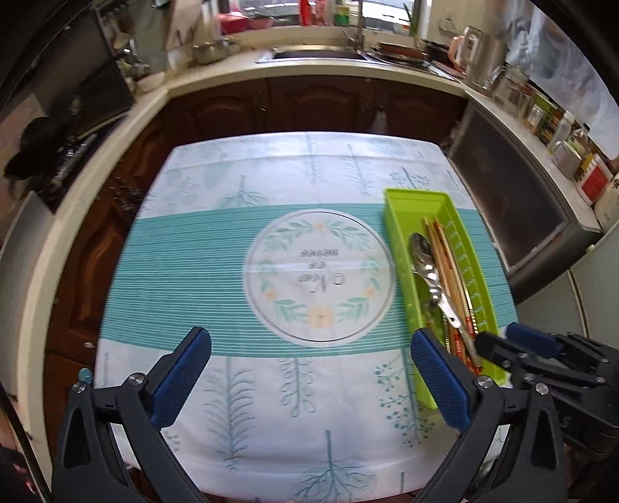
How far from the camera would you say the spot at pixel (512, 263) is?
roughly 0.535 m
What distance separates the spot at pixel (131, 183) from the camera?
roughly 0.480 m
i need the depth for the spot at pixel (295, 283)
roughly 0.307 m
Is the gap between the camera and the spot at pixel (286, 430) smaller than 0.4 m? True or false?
true
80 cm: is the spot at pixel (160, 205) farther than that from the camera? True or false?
false
